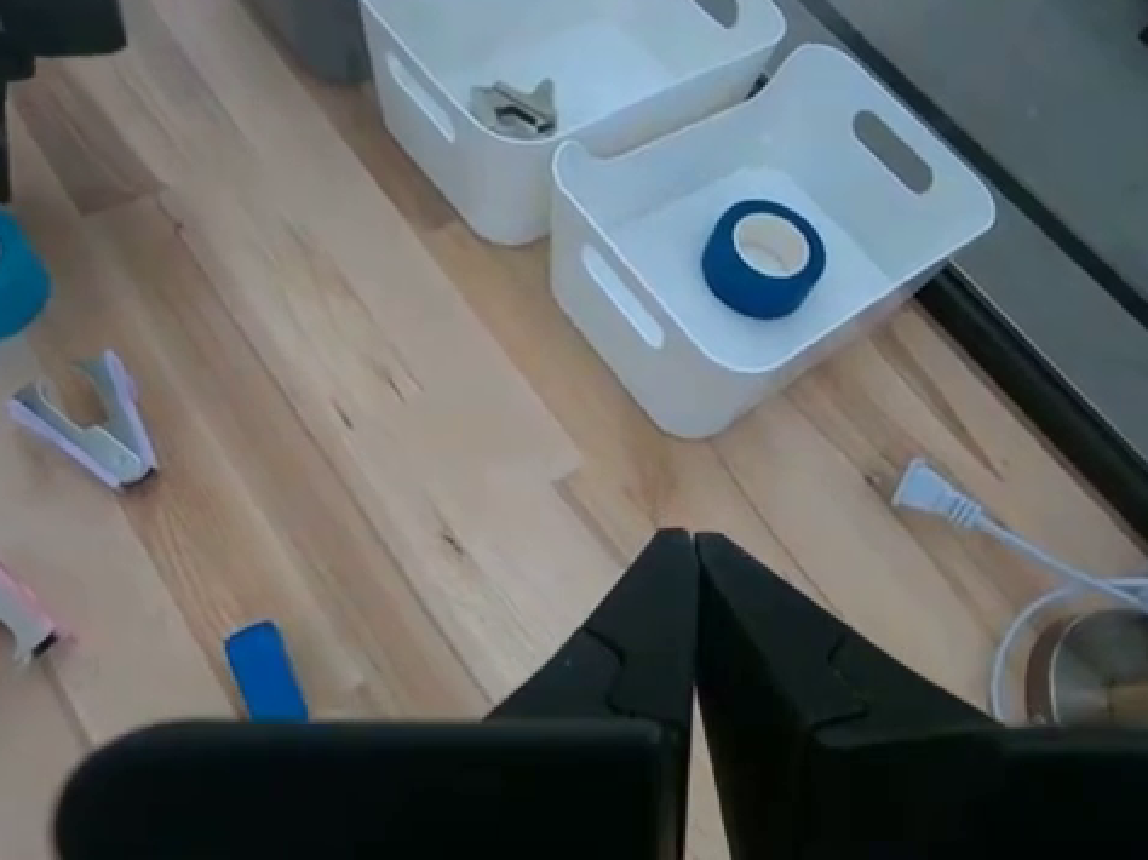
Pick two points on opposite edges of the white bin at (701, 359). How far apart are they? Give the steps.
Actual size ≈ 20.9 cm
Edge pixels: (581, 331), (903, 106)
Size in the image = √((903 - 581)² + (331 - 106)²) = 393 px
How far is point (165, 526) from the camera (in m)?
0.316
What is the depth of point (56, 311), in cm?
34.8
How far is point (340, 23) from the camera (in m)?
0.412
